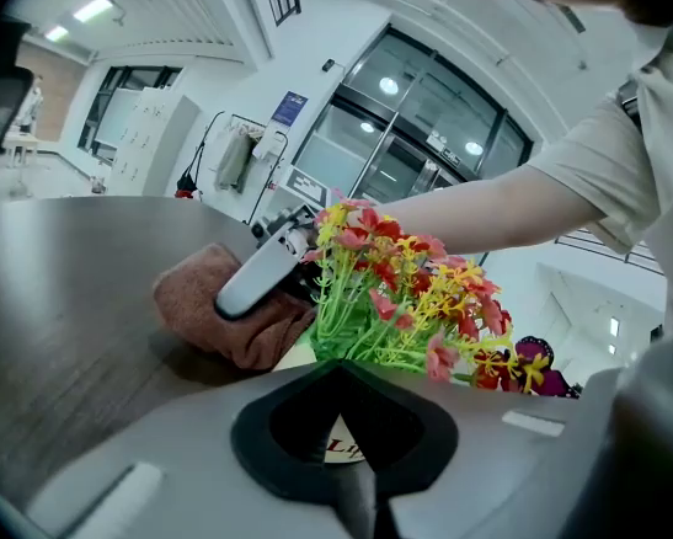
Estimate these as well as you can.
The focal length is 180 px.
**Question:** i need the depth for the surface at (242, 218)
1) 1.31m
2) 2.18m
**Answer:** 2

**Question:** i need the depth for the surface at (394, 179)
1) 4.67m
2) 2.50m
**Answer:** 2

**Question:** i need the depth for the surface at (415, 148)
1) 0.60m
2) 1.18m
3) 2.34m
4) 0.30m
**Answer:** 3

**Question:** i need the depth for the surface at (396, 112)
1) 18.14m
2) 2.13m
3) 8.89m
4) 4.36m
**Answer:** 2

